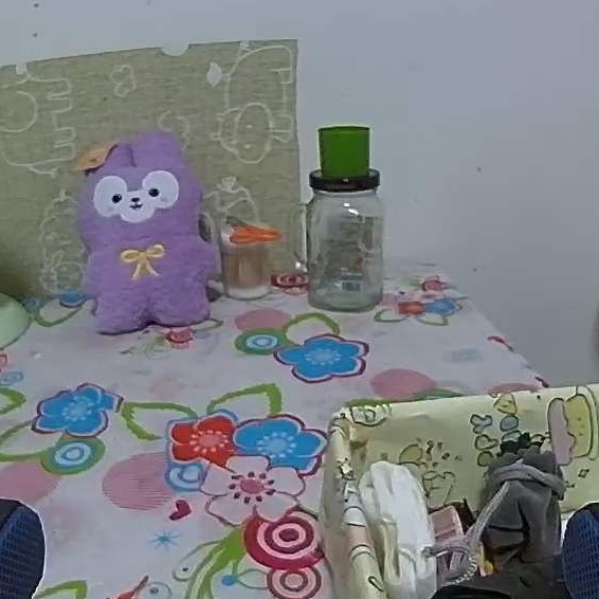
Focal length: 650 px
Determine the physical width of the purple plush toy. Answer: 0.129 m
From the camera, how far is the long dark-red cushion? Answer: I don't see the long dark-red cushion anywhere in the frame.
